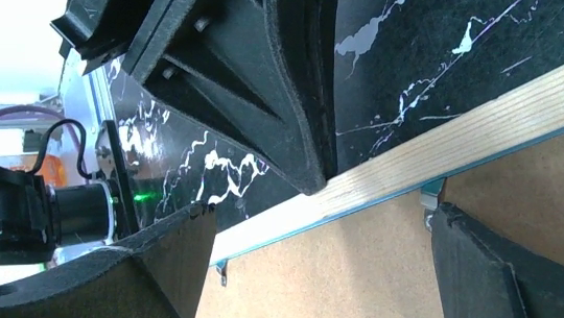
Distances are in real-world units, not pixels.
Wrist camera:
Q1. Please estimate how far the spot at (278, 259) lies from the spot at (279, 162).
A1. About 8.6 centimeters, straight-line.

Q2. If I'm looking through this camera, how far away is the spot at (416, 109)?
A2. The camera is 16.6 centimeters from the spot at (416, 109).

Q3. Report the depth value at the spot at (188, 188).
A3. About 35.9 centimeters.

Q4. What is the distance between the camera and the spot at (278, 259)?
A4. Its depth is about 24.9 centimeters.

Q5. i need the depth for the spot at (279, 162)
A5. Approximately 18.1 centimeters.

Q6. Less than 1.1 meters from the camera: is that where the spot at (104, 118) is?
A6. yes

